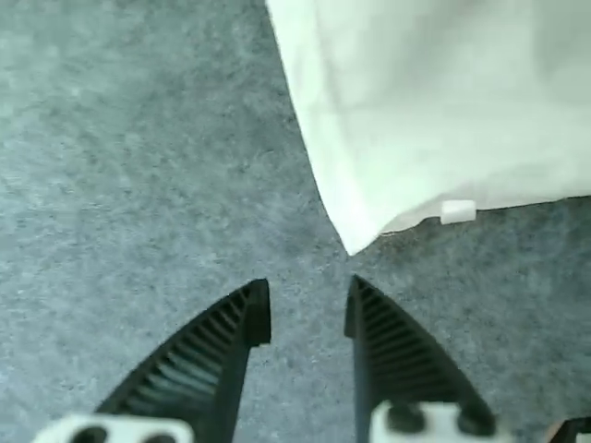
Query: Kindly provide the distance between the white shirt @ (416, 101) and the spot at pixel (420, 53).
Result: ~1.9 centimetres
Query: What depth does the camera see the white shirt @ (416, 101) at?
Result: ~17.9 centimetres
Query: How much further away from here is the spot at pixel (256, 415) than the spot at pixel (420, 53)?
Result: ~7.3 centimetres
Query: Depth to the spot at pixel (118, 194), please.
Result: ~21.2 centimetres
